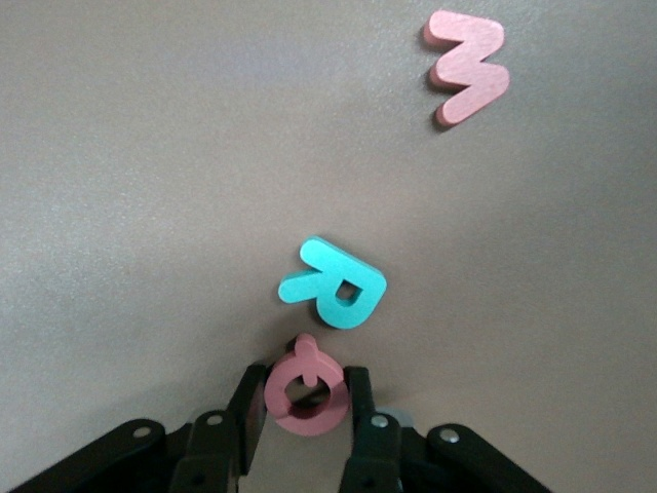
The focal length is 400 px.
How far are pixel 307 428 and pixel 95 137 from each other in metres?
0.132

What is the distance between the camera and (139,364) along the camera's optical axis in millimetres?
154

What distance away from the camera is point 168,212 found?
0.471ft

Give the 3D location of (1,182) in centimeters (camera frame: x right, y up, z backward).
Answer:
(-11.7, 2.4, -14.0)

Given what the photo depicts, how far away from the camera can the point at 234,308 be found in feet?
0.495

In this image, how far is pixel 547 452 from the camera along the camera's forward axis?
0.167 meters

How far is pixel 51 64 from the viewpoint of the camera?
133 mm

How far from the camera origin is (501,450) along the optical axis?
6.53 inches

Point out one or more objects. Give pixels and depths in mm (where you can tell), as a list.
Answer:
- teal letter (334, 289): 144 mm
- pink ring-shaped letter (306, 388)

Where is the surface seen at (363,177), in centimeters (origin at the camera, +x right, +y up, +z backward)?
(1.2, 2.7, -14.4)

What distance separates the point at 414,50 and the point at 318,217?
6.6cm

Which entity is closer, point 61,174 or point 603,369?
point 61,174

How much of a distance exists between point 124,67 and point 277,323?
0.343ft

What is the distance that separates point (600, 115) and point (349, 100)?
9.1 cm

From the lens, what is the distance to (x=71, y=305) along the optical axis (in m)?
0.149

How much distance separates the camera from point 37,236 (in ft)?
0.471

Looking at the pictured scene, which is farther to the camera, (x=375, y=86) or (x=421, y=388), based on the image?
(x=421, y=388)

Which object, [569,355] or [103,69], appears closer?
[103,69]
